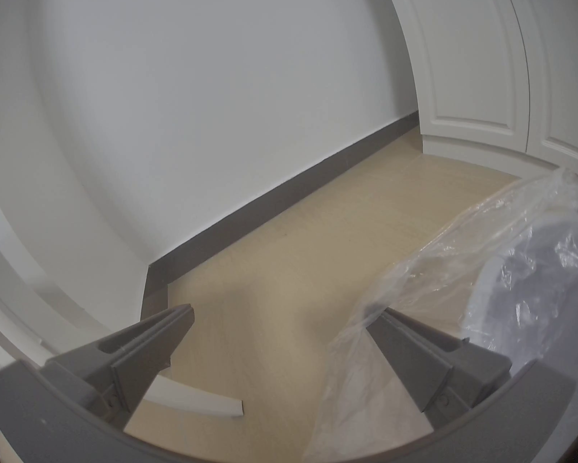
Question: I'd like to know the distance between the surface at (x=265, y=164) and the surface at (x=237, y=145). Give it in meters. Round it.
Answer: 0.11

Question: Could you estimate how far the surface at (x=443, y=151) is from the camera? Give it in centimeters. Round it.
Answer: 56

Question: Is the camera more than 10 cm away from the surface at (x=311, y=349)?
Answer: yes

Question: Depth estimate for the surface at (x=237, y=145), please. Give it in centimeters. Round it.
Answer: 48

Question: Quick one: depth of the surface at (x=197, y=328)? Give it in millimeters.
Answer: 377

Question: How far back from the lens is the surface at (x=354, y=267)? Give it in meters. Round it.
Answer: 0.39

